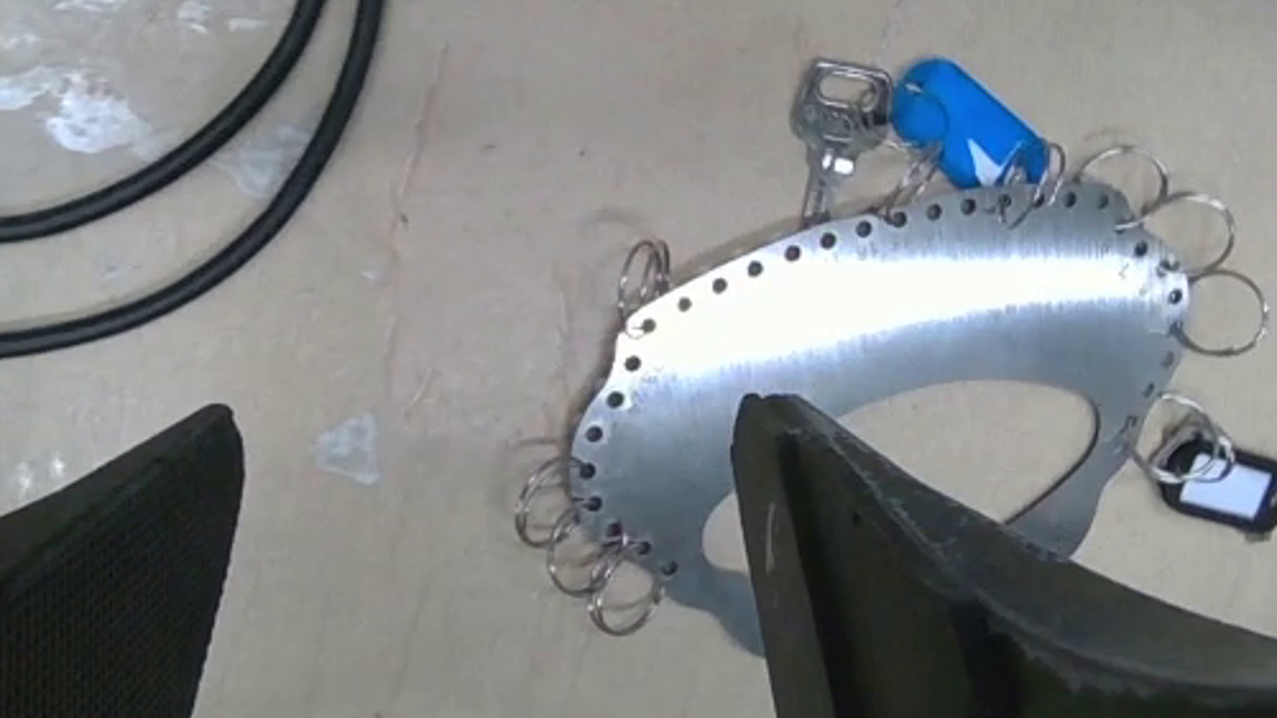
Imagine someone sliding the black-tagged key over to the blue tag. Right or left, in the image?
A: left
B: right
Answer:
A: left
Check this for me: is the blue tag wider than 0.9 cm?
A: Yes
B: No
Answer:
A: Yes
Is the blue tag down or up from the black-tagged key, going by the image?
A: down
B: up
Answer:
B: up
